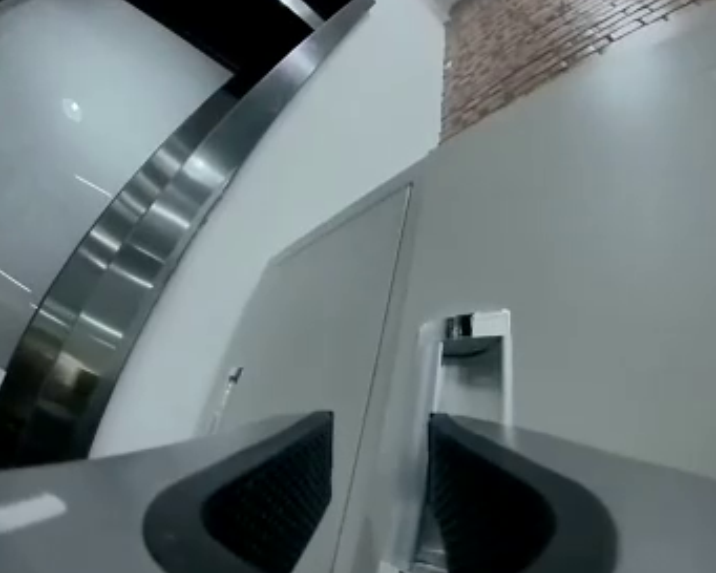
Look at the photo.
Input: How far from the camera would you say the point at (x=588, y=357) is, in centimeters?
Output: 9.0 centimeters
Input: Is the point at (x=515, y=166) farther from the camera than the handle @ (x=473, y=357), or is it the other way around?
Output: the point at (x=515, y=166)
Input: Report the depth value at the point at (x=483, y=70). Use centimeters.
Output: 116.8 centimeters
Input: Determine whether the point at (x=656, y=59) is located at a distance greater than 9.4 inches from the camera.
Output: nope
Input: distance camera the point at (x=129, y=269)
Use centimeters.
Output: 36.0 centimeters
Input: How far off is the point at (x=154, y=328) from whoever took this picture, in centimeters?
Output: 37.4 centimeters
